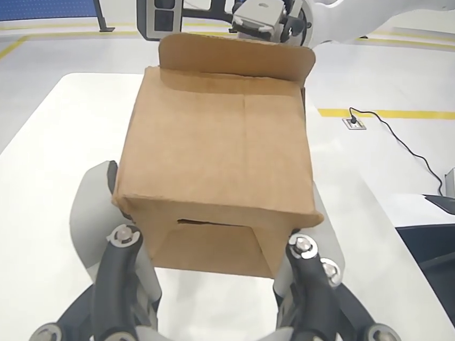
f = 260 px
From the image, the width of the brown cardboard carton is estimated at 7.7 centimetres.
The z-distance from the camera to the brown cardboard carton is 10.4 centimetres.
The overall length of the brown cardboard carton works out to 12.0 centimetres.
